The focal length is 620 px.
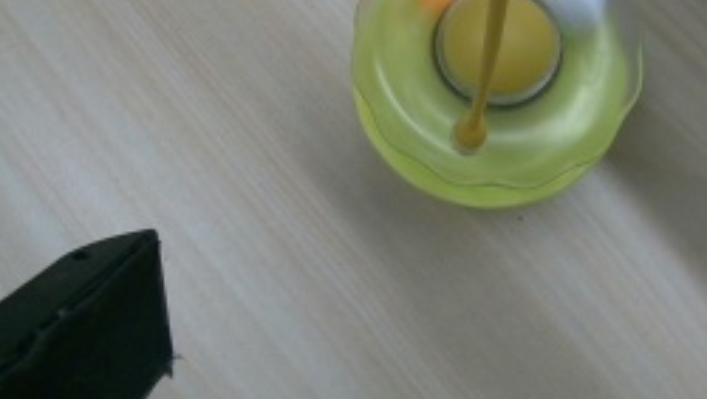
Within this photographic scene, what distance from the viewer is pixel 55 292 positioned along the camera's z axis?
75 millimetres

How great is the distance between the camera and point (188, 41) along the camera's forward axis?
242mm

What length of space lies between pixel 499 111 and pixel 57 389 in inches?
5.15

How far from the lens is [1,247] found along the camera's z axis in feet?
0.779

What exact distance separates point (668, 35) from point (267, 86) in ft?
0.502

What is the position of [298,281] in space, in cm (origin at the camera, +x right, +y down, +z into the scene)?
(-1.9, 3.0, 22.4)

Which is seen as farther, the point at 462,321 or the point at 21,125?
the point at 21,125

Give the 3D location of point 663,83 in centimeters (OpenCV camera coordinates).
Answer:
(11.6, -4.3, 22.1)

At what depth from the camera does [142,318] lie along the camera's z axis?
0.283 feet

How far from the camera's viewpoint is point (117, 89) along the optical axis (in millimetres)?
242

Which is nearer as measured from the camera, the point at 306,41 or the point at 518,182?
the point at 518,182

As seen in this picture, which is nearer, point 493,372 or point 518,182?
point 518,182

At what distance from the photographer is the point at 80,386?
0.072 m

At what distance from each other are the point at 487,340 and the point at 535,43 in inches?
4.12

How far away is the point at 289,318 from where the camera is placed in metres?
0.222

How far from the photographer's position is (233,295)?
0.225 metres

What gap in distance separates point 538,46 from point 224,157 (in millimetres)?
122
